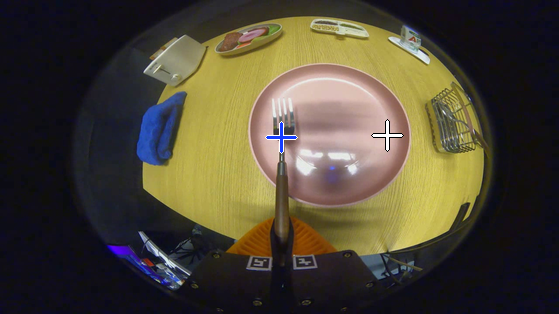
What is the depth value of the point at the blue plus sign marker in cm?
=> 15.7 cm
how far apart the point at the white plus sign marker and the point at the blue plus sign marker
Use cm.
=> 13.8 cm
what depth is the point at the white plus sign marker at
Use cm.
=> 14.3 cm
